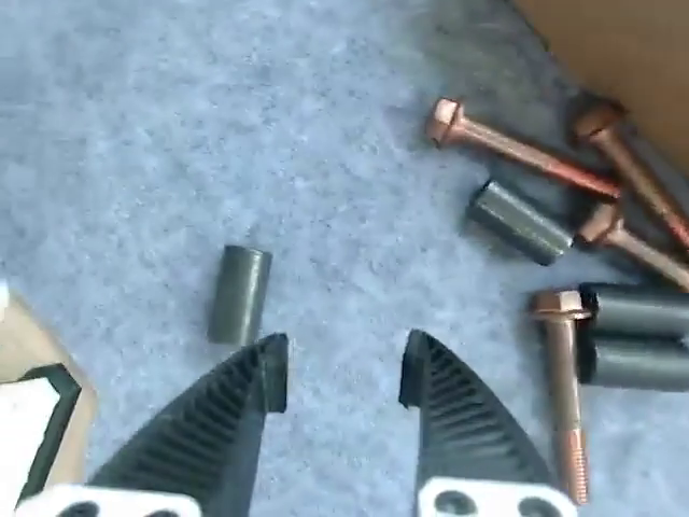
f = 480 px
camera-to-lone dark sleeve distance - 7 inches
